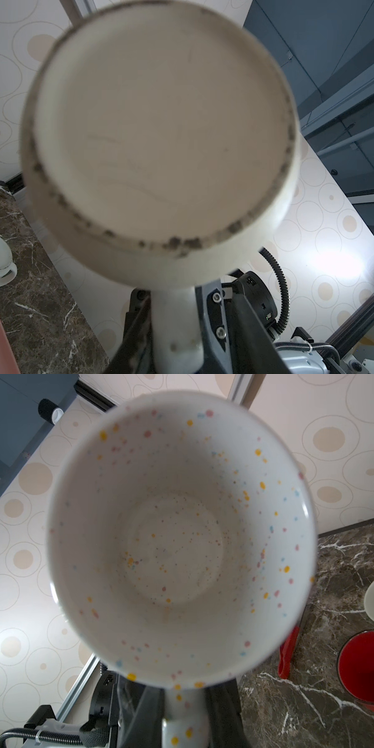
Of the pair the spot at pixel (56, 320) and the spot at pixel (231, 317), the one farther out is the spot at pixel (56, 320).
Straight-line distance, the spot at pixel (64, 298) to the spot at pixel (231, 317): 24.9 in.
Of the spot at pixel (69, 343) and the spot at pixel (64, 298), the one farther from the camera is the spot at pixel (64, 298).
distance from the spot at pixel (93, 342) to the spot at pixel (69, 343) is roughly 3.7 in
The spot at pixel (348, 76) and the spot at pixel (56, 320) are 125.5 in apart.
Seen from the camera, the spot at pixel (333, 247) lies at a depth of 29.2 in.
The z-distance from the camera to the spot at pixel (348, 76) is 91.3 in.
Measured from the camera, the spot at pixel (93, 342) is 22.3 in away.
